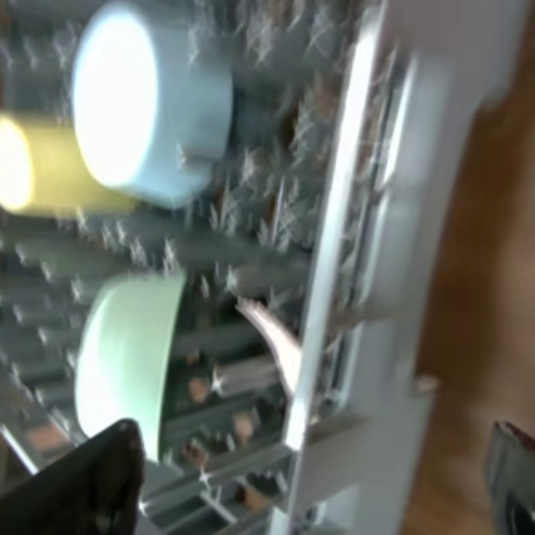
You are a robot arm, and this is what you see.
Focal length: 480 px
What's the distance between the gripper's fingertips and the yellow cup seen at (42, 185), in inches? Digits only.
11.4

